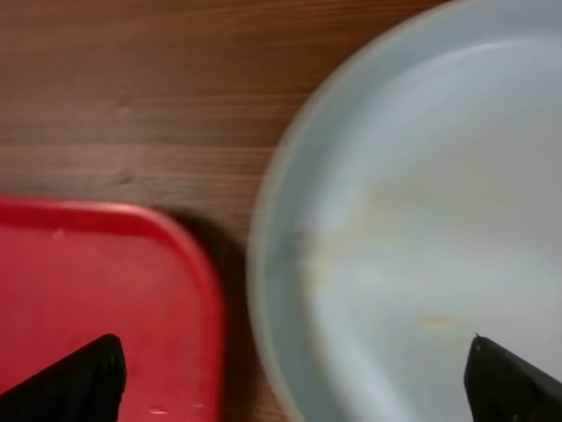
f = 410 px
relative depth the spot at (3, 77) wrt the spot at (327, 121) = 7.9 cm
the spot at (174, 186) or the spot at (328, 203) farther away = The spot at (174, 186)
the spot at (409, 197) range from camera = 15.7 cm
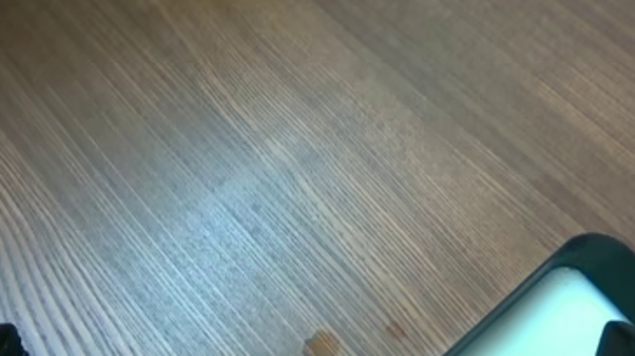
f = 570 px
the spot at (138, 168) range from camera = 34.6 cm
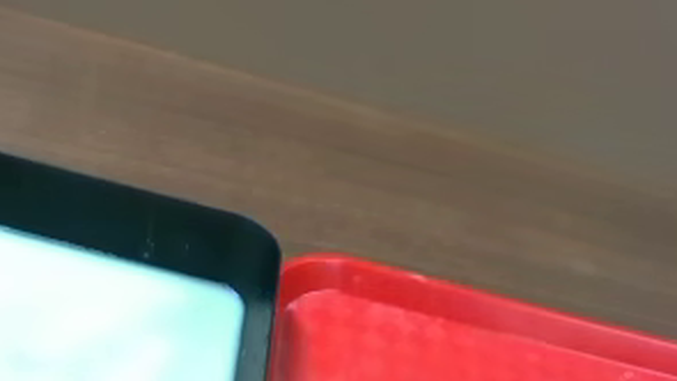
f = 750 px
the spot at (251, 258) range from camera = 36.2 cm
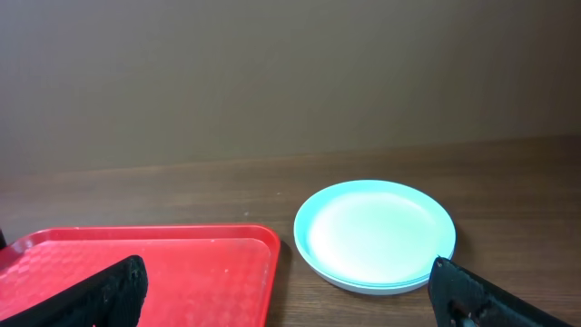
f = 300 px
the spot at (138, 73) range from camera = 59.2 cm
